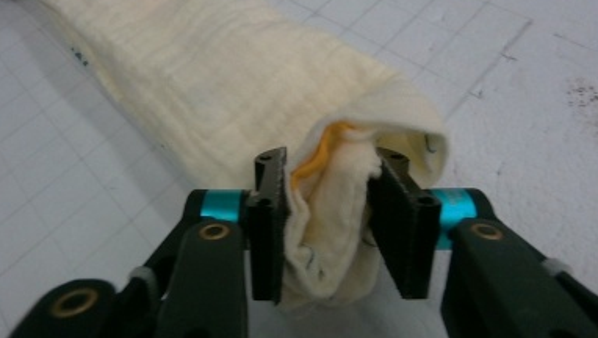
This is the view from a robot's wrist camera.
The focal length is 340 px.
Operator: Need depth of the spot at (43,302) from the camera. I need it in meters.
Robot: 0.051 m
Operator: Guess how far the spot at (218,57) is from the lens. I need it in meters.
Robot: 0.117 m
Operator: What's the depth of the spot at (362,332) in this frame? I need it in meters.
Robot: 0.095 m
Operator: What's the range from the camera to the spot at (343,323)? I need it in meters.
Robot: 0.096 m
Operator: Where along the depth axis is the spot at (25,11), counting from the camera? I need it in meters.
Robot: 0.187 m
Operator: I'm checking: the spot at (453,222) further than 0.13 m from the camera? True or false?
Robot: false
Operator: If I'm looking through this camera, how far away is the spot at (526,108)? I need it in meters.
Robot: 0.123 m
